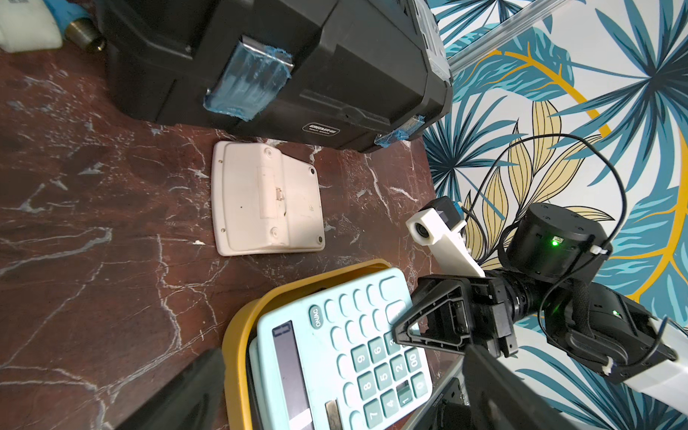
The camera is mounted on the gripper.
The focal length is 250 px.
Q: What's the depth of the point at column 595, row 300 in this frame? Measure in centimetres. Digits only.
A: 26.8
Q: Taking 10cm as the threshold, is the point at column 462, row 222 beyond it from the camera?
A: Yep.
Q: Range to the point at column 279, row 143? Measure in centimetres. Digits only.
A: 35.1
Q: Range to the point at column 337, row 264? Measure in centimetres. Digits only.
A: 37.8
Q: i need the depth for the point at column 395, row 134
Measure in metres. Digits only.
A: 0.378
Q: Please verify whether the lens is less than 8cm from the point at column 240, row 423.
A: Nope.
